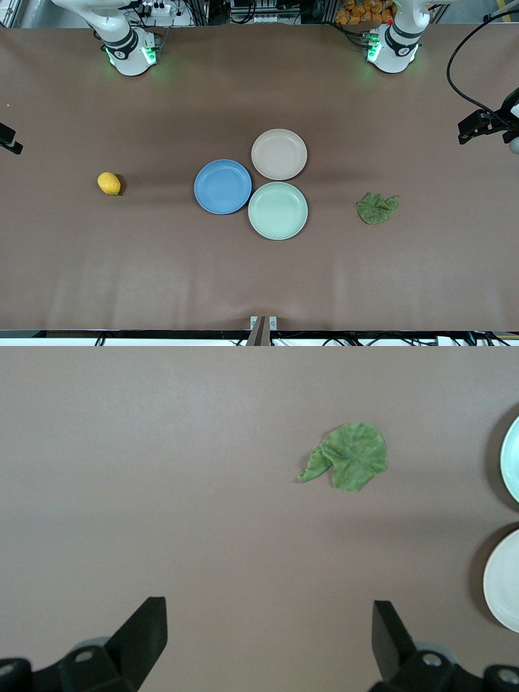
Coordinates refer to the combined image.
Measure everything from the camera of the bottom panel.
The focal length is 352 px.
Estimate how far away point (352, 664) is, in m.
0.632
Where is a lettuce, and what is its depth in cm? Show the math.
Location: (351, 456)
Edges: (324, 438), (363, 485)
Size in pixels = sqrt((363 - 324)^2 + (485 - 438)^2) = 61 px
Real size ≈ 10.2 cm
Distance = focal length * real size / size in pixels = 352 * 10.2 / 61 = 58.9 cm
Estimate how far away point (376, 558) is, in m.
0.603
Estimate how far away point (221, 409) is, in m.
0.577
